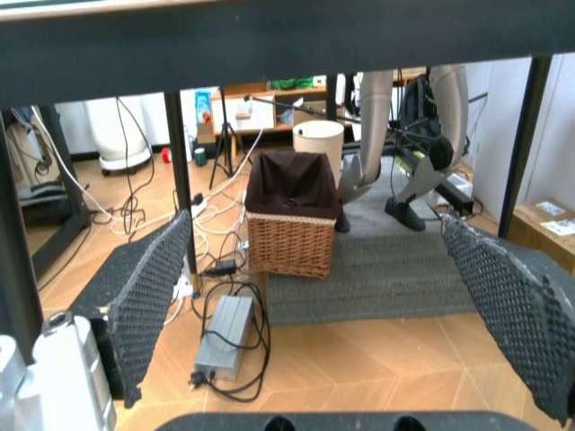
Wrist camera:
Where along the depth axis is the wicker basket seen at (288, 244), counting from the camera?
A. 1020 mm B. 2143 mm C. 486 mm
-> A. 1020 mm
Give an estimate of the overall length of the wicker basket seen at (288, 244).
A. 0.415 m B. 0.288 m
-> B. 0.288 m
